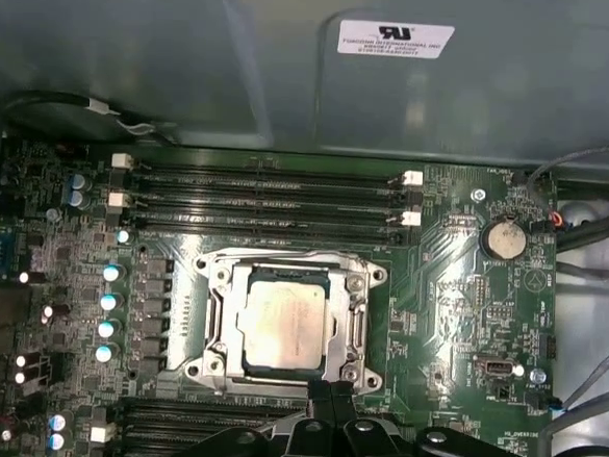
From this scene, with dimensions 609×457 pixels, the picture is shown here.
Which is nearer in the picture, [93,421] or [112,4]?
[112,4]

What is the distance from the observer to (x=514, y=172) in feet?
0.739

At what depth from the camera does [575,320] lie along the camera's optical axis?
0.758 ft

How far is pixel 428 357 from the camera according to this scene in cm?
21.5

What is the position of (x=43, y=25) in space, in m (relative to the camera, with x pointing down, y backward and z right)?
(-0.060, -0.123, -0.078)

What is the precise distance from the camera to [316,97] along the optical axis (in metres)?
0.158

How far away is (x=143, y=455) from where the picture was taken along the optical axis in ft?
0.674

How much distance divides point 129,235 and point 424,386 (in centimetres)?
17.3

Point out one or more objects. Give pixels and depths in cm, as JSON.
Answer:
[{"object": "cpu cover", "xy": [358, 321], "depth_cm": 21.0}, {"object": "socket", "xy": [284, 320], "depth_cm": 20.8}, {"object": "motherboard", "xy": [447, 299], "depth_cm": 21.8}]

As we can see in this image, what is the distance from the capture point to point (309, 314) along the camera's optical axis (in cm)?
20.8

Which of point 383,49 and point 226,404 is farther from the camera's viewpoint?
point 226,404

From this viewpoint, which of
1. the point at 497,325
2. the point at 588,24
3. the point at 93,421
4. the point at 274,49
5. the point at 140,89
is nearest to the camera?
the point at 588,24

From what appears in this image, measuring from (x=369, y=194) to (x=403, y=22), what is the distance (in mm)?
118

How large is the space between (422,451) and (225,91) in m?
0.138

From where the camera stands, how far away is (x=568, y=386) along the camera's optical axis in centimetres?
22.6

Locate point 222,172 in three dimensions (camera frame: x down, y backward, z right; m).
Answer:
(-0.030, -0.222, -0.044)

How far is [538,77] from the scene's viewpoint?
0.132 meters

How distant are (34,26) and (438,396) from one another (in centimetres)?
23.0
